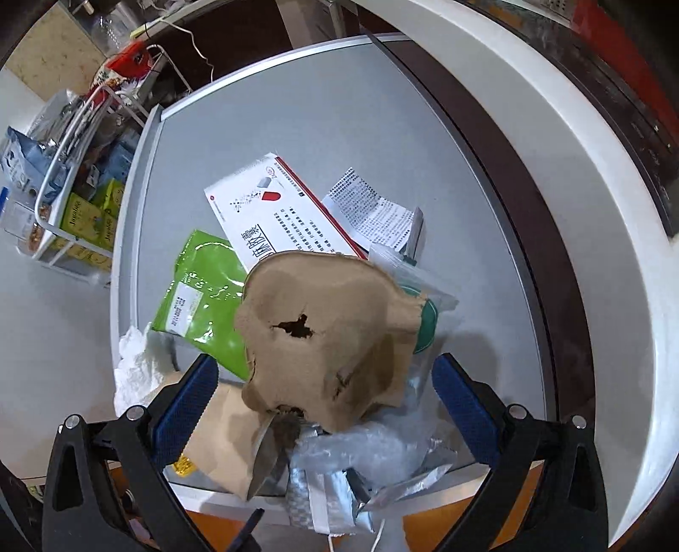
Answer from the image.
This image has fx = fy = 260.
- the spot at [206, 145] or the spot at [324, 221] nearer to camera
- The spot at [324, 221].
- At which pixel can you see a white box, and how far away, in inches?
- [272, 221], 7 inches
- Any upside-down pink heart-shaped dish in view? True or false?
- False.
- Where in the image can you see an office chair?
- Not in view.
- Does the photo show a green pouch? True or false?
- True.
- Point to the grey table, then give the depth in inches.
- [323, 128], 9 inches
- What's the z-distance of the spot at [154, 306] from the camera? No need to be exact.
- Roughly 8 inches.
